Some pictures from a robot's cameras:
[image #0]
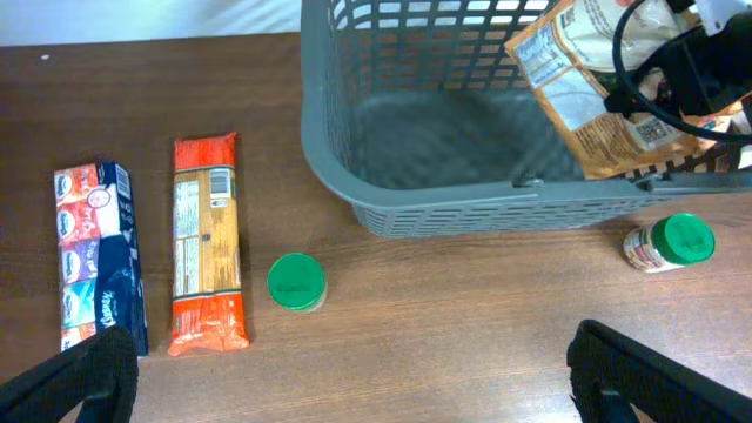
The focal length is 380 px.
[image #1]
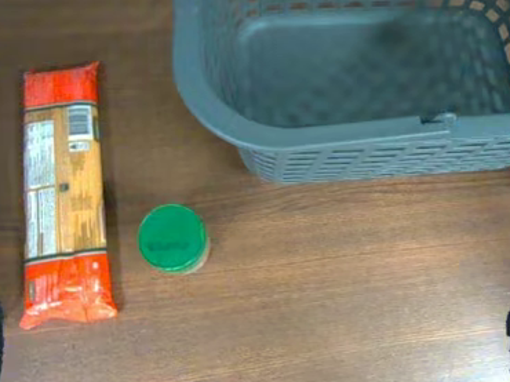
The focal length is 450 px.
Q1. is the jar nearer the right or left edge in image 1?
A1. left

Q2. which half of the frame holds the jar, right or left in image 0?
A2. right

